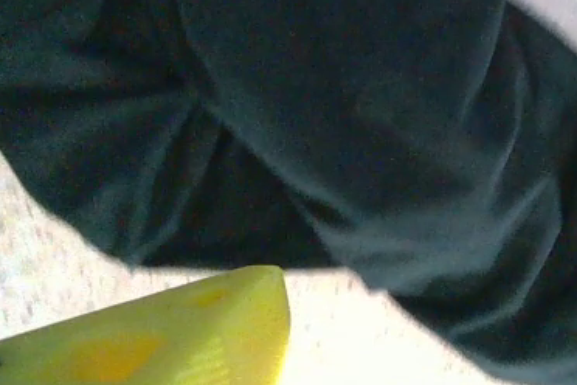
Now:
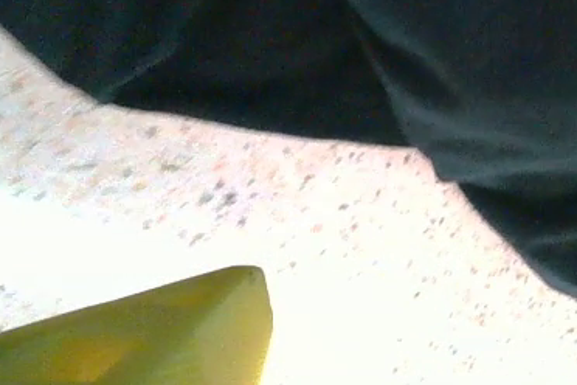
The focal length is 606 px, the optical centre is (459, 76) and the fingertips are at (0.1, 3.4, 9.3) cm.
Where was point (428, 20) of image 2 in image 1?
[326, 174]
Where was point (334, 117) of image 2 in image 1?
[288, 252]
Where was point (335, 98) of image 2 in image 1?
[286, 242]
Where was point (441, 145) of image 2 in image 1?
[360, 260]
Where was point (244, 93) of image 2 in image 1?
[229, 246]
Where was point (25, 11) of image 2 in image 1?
[89, 218]
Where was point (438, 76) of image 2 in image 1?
[338, 208]
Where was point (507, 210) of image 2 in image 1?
[432, 309]
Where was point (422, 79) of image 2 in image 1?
[330, 213]
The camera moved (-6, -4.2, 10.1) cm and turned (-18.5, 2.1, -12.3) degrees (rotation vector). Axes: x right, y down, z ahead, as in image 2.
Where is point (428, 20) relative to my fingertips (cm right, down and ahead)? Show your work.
In image 1: (326, 174)
Lens distortion: small
With the camera's turn undone = (326, 174) rotated by (18.5, -2.1, 12.3) degrees = (304, -56)
Shift in x = 304 − 428 = -124 px
Pixels from centre = 304 − 459 = -155 px
Depth = (focal length × move right − pixels from centre × move ahead) ÷ shift = (606 × (-6) − (-155) × 10.1) ÷ (-124) = (-3636 − (-1565.5)) ÷ (-124) = -2070.5 ÷ (-124) = 16.7 cm
Right of the camera = (x − centre x) × depth ÷ focal length = (428 − 459) × 16.7 ÷ 606 = -0.9 cm
Down from the camera = (y − centre y) × depth ÷ focal length = (20 − 76) × 16.7 ÷ 606 = -1.5 cm
Offset = (right, down, depth) − fingertips = (-0.9, -1.5, 16.7) − (0.1, 3.4, 9.3) = (-1.0, -4.9, 7.4) cm
Between the fingers? no
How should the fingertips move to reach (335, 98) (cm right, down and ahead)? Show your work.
In image 1: (286, 242)
Lens distortion: small
With the camera's turn undone = (286, 242) rotated by (18.5, -2.1, 12.3) degrees = (256, 2)
Shift in y = 2 − 98 = -96 px
Pixels from centre = 2 − 76 = -74 px
Depth = (focal length × move down − pixels from centre × move ahead) ÷ shift = (606 × (-4.2) − (-74) × 10.1) ÷ (-96) = (-2545.2 − (-747.4)) ÷ (-96) = -1797.8 ÷ (-96) = 18.7 cm
Right of the camera = (x − centre x) × depth ÷ focal length = (335 − 459) × 18.7 ÷ 606 = -3.8 cm
Down from the camera = (y − centre y) × depth ÷ focal length = (98 − 76) × 18.7 ÷ 606 = 0.7 cm
Offset = (right, down, depth) − fingertips = (-3.8, 0.7, 18.7) − (0.1, 3.4, 9.3) = (-3.9, -2.7, 9.4) cm
Between the fingers? no
